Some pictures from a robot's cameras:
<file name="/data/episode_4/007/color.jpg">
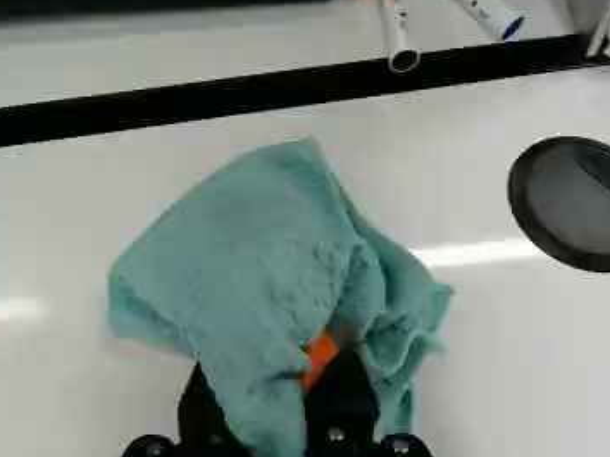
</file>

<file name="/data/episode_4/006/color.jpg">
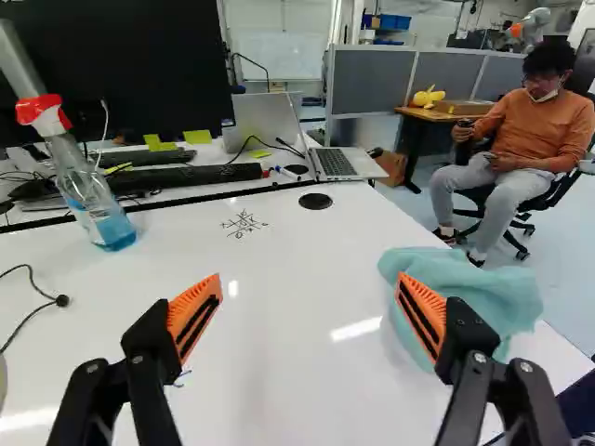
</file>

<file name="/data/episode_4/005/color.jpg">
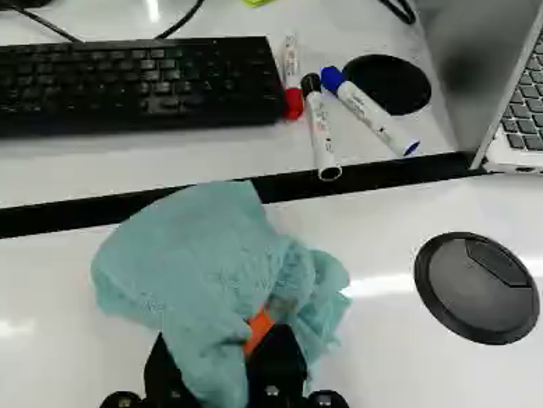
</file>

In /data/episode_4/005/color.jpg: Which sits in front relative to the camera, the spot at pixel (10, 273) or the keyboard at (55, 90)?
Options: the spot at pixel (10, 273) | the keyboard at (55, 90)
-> the spot at pixel (10, 273)
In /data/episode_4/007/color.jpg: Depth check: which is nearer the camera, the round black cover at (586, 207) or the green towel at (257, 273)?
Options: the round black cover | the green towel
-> the green towel
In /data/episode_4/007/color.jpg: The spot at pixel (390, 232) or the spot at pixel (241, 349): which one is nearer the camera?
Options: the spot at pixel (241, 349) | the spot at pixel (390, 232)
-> the spot at pixel (241, 349)
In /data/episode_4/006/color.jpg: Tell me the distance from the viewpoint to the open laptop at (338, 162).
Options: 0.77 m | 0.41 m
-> 0.77 m
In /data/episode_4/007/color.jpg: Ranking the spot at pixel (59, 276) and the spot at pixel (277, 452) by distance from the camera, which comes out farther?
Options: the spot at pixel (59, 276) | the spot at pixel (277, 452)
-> the spot at pixel (59, 276)
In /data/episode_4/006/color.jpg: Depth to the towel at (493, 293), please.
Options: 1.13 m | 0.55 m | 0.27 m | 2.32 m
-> 0.27 m
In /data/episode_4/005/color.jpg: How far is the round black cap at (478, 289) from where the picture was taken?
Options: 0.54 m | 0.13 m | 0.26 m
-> 0.26 m
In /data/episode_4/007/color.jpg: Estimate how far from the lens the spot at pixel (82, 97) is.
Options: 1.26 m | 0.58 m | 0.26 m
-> 0.26 m
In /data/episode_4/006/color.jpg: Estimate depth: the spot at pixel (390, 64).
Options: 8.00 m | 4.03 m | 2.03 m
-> 2.03 m
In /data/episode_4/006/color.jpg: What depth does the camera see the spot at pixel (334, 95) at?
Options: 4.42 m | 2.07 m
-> 2.07 m
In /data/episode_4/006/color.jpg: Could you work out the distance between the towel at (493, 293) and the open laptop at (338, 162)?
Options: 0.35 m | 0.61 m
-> 0.61 m
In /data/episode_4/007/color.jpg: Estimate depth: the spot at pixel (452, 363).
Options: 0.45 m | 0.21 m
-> 0.21 m
